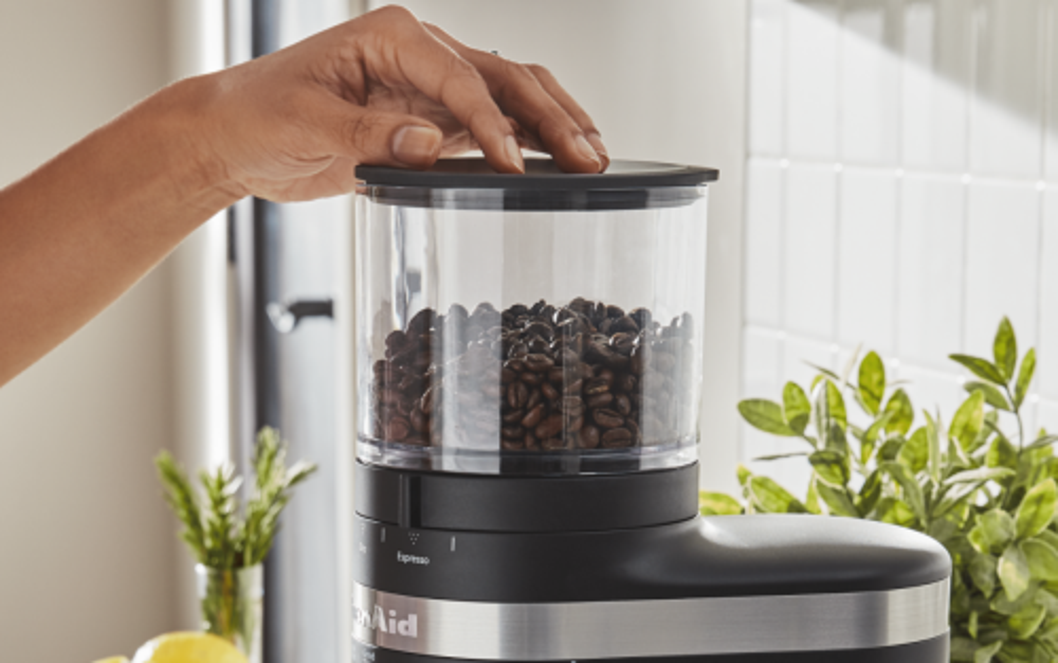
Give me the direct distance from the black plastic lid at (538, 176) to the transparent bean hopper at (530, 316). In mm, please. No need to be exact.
60 millimetres
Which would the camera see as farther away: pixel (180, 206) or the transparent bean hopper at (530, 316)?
pixel (180, 206)
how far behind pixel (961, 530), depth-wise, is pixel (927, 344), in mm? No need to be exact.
191 millimetres
